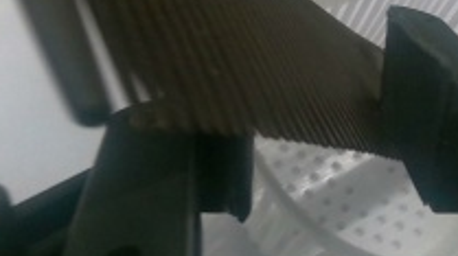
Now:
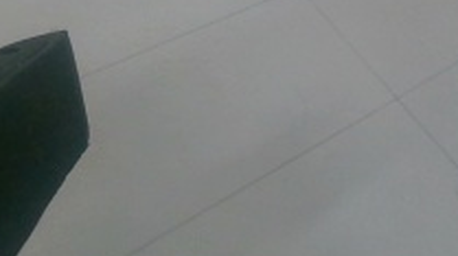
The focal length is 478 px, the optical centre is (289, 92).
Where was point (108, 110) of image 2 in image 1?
out of view
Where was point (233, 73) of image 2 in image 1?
out of view
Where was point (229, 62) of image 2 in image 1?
out of view
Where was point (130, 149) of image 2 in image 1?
out of view
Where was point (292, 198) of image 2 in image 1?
out of view
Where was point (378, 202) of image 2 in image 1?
out of view
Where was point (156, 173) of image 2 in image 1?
out of view
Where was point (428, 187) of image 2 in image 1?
out of view
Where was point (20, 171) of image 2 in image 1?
on the gripper
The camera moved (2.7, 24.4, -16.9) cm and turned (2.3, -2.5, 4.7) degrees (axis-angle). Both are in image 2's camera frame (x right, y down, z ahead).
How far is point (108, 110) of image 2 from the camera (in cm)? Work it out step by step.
Match in image 1: out of view, so can't triangulate
Estimated depth ≈ 23.3 cm
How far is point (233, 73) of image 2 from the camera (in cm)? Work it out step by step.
Match in image 1: out of view, so can't triangulate
Estimated depth ≈ 25.3 cm
